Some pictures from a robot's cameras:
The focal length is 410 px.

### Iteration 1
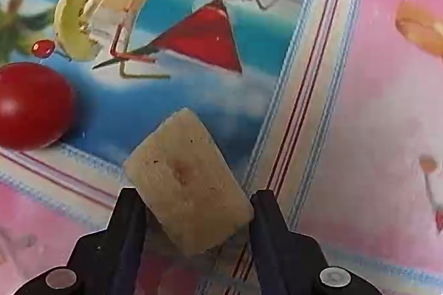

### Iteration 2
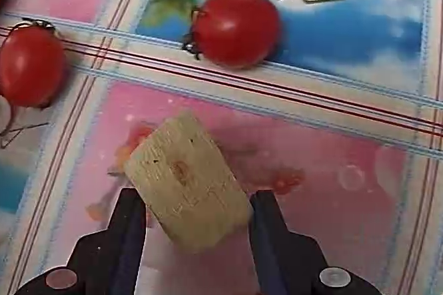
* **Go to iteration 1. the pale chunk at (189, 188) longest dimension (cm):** 4
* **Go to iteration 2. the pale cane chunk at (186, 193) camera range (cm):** 10
